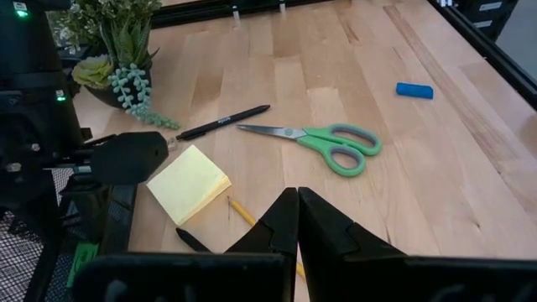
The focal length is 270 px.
Q: A pointer held at the scissors at (320,138) should indicate the yellow pencil at (236,205). Which way in the image does it aim horizontally, right or left?
A: left
Q: Reading the picture as a north-up map, is the black pen at (196,132) further north than the yellow pencil at (236,205)?
A: yes
Q: Using top-left origin pixel coordinates, which of the yellow pencil at (236,205) or the black pen at (196,132) has the maximum vertical coordinate?
A: the yellow pencil
Q: If the yellow pencil at (236,205) were knocked directly away from the scissors at (320,138), would it slide toward the left or right edge of the picture?
A: left
